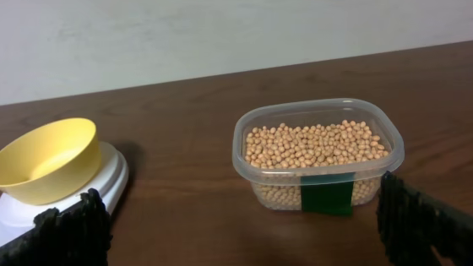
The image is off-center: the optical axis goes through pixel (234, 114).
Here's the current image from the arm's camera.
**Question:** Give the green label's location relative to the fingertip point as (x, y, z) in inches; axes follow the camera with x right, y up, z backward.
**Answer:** (3.4, -1.7, -6.2)

